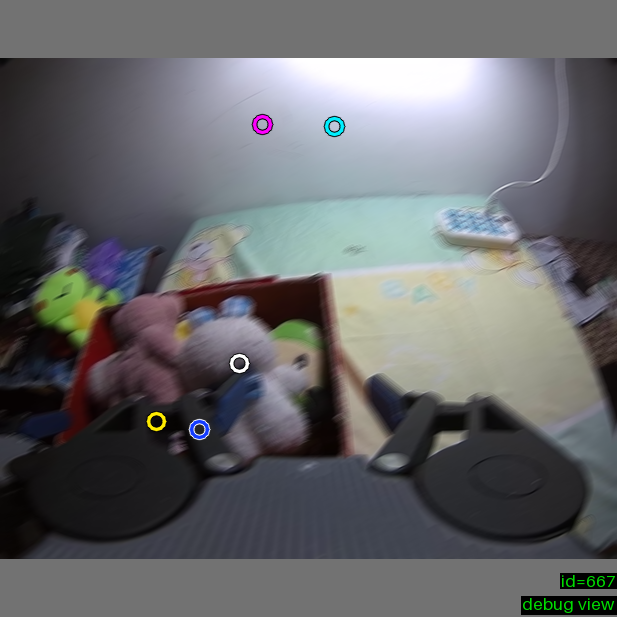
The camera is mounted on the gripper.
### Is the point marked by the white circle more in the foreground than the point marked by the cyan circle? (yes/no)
yes

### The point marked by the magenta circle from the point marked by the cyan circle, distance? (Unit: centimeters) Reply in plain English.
Taking depth into account, the point marked by the magenta circle and the point marked by the cyan circle are 14.6 cm apart.

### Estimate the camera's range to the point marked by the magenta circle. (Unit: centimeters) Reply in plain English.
The point marked by the magenta circle lies at roughly 49.4 cm from the camera.

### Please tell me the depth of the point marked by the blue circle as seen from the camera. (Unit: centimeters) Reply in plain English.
From the viewpoint of this photo, the point marked by the blue circle is 6.9 cm away.

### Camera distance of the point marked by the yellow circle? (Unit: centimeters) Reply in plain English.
The point marked by the yellow circle sits 7.9 cm from the camera.

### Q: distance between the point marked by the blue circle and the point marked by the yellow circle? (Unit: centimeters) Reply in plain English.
The distance separating the point marked by the blue circle and the point marked by the yellow circle is roughly 2.3 cm.

